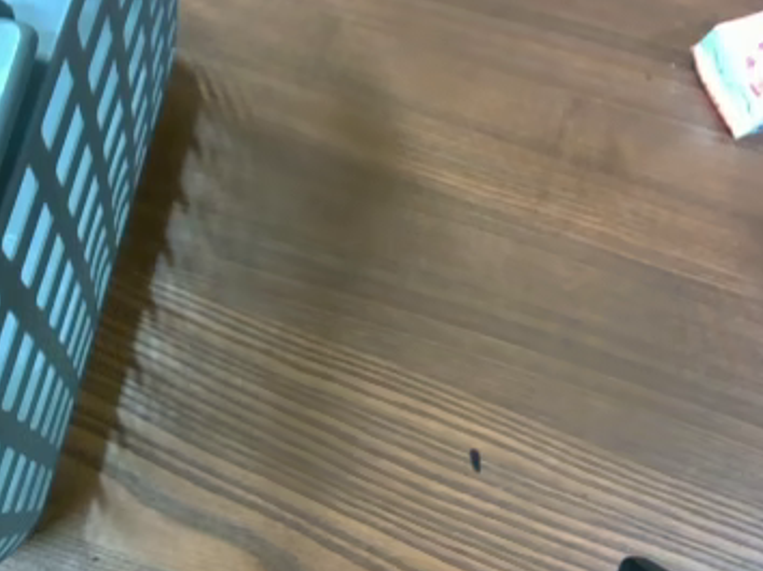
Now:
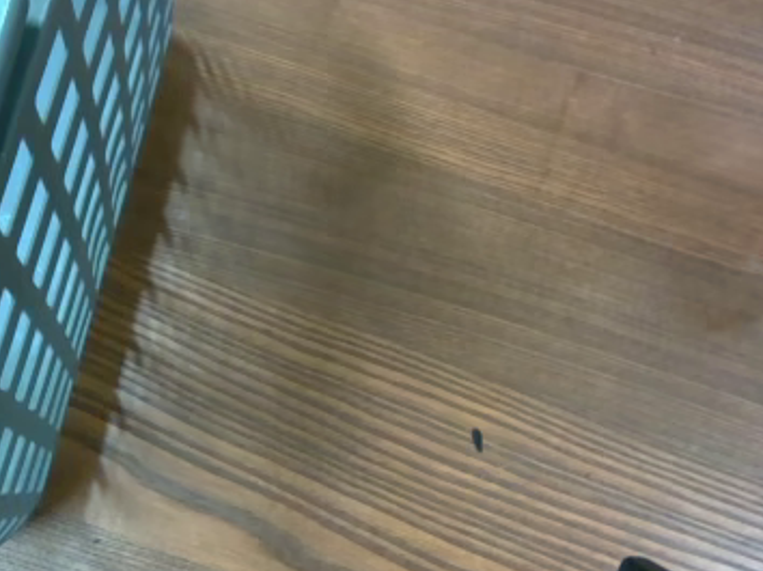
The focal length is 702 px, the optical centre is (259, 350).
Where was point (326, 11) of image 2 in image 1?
[327, 36]
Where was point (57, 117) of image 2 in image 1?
[62, 144]
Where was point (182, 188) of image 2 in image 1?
[183, 209]
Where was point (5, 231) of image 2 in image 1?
[10, 255]
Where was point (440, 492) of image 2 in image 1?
[439, 512]
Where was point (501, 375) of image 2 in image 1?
[499, 396]
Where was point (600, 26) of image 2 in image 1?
[596, 52]
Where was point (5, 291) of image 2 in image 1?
[9, 314]
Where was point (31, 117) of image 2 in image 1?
[37, 145]
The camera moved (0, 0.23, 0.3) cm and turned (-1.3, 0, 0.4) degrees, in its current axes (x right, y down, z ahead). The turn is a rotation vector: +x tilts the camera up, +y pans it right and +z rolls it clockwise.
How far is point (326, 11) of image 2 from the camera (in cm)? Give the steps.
In image 1: (327, 36)
Lens distortion: small
Corrected for the turn = (327, 36) rotated by (1.3, 0, -0.4) degrees = (325, 16)
Disparity in y = 16 - 11 = 5 px, too small to triangulate
Estimated depth ~ 46.4 cm
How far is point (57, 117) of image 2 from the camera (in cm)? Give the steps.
In image 1: (62, 144)
Lens distortion: small
Corrected for the turn = (62, 144) rotated by (1.3, 0, -0.4) degrees = (59, 128)
Disparity in y = 128 - 117 = 11 px
Pixels from centre = 128 - 350 = -222 px
Depth = (focal length * move down - pixels from centre * move ahead) / disparity = (702 * 0.23 - (-222) * 0.3) / 11 = (161.46 - (-66.6)) / 11 = 228.06 / 11 = 20.7 cm
